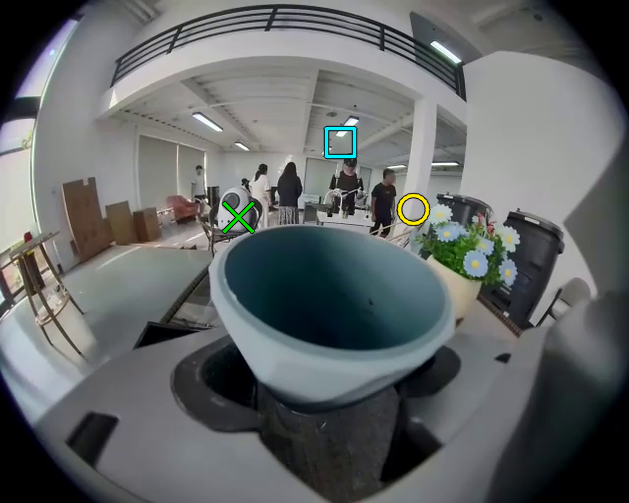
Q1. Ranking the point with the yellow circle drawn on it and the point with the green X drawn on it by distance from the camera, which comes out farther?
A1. the point with the yellow circle drawn on it

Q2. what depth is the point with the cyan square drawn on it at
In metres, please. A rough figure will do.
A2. 4.1 m

